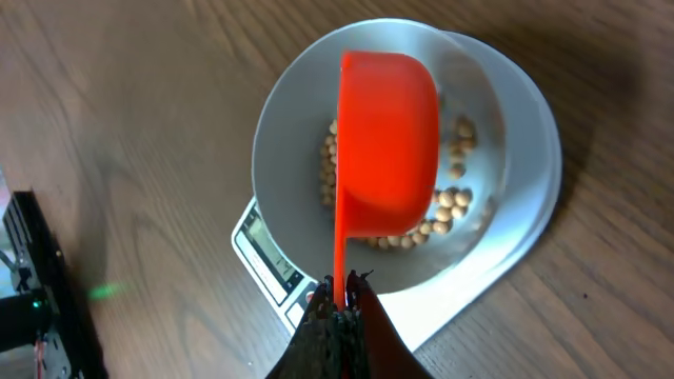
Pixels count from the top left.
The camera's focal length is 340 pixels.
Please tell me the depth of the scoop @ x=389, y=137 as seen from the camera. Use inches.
3.7 inches.

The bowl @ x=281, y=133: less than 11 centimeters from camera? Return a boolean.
False

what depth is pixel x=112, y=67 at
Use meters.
0.412 meters.

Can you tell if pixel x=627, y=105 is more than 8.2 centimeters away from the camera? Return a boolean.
True

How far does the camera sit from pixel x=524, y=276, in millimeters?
186 millimeters.

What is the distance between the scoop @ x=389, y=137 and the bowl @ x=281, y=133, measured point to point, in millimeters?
100 millimeters.

